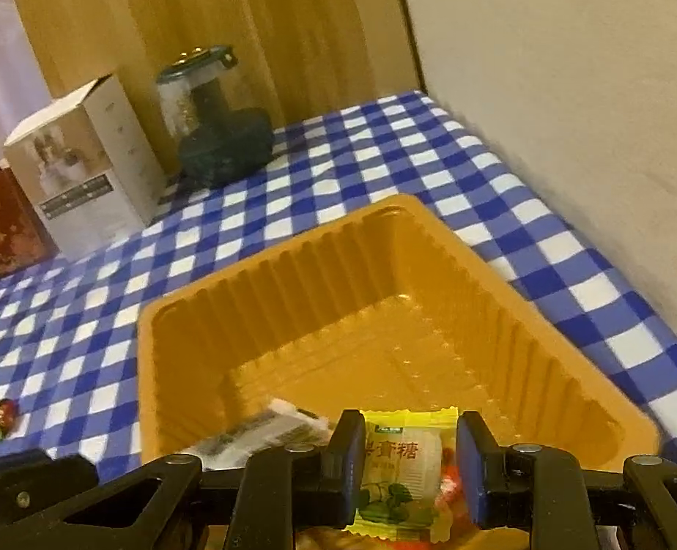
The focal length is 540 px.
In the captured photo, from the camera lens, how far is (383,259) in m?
0.388

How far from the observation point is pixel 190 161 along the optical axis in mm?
646

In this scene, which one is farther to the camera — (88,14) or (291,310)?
(88,14)

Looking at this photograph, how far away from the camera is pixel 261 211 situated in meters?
0.581

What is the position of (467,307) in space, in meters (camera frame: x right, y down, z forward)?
(0.073, 0.019, 0.305)

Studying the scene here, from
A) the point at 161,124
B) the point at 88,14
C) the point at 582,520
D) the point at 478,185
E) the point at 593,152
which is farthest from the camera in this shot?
the point at 161,124

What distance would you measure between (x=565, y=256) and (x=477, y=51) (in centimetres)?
23.7

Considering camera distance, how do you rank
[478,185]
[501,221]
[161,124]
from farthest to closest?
[161,124]
[478,185]
[501,221]

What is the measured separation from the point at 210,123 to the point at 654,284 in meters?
0.510

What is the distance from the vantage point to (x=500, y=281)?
0.280 meters

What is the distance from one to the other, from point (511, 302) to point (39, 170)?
1.861 feet

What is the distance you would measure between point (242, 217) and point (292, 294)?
0.740 ft

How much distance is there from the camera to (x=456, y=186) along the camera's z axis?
49.7cm

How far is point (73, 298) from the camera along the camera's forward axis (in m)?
0.569

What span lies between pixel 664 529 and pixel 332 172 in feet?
1.840

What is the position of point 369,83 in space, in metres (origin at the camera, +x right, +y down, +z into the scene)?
(0.039, -0.267, 0.735)

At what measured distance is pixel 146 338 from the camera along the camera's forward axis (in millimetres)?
340

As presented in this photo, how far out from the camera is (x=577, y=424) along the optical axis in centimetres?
21.7

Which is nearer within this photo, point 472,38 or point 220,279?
point 220,279

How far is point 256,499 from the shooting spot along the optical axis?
3.03 inches

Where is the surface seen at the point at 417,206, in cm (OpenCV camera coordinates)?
(5.3, -4.7, 36.8)

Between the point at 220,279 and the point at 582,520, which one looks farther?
the point at 220,279

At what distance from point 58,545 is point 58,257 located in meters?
0.712
